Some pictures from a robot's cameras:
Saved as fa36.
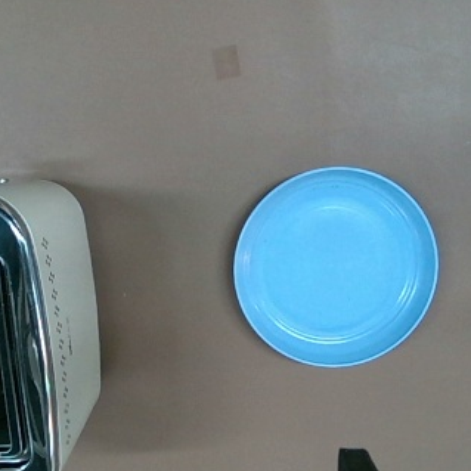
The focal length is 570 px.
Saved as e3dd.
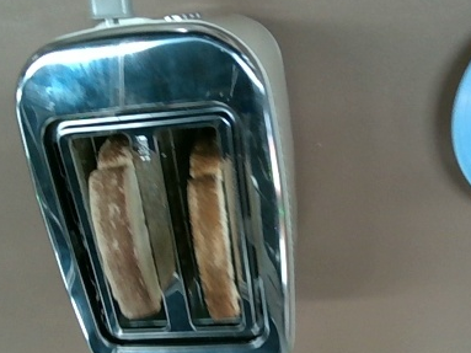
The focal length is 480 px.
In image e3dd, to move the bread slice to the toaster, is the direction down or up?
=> Up.
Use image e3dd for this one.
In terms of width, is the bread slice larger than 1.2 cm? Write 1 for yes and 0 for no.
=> 1
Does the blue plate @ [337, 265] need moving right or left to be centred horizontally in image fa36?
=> Left.
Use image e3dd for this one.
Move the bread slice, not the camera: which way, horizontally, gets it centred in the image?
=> Right.
